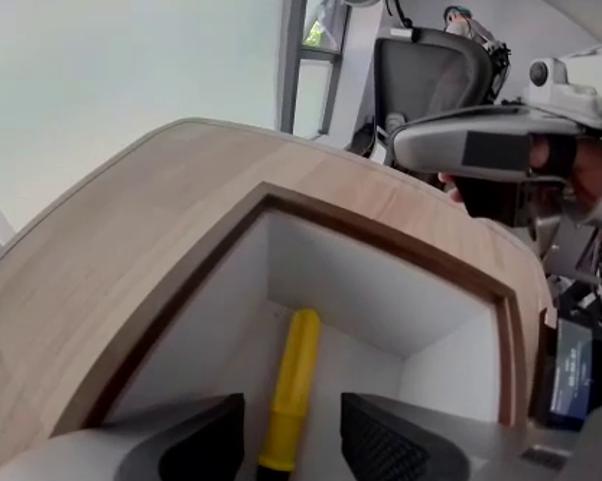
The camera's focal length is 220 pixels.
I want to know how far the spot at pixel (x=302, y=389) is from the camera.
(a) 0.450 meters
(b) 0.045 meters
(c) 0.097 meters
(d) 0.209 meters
c
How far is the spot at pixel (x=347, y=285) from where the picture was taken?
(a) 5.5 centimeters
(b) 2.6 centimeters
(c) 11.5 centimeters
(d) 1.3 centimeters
c
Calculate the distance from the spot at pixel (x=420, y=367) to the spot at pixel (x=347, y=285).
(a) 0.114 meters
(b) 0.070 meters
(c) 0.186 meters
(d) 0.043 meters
b
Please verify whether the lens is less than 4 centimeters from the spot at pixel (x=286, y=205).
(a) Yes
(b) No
b
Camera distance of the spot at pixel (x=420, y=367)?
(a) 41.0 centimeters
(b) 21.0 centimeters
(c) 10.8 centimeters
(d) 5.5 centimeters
c
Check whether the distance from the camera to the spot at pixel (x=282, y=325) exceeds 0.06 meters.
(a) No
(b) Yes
b
